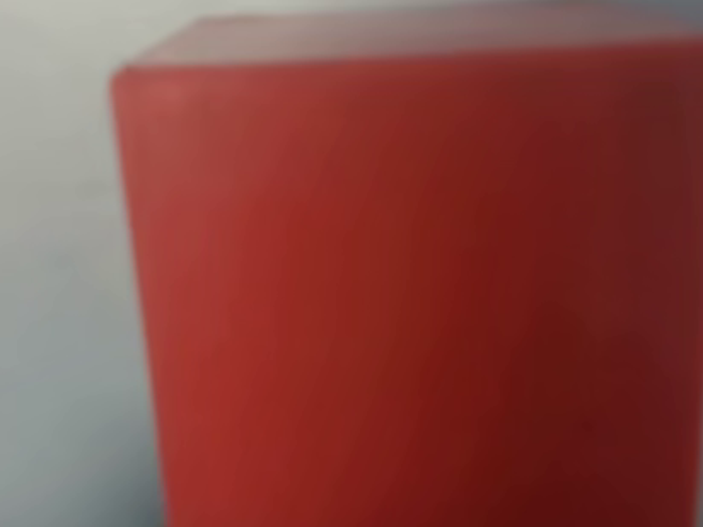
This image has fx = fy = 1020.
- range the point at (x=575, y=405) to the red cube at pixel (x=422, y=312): 1.4 cm.
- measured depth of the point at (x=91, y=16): 10.8 cm.
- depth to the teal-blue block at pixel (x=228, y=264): Teal-blue block not visible.
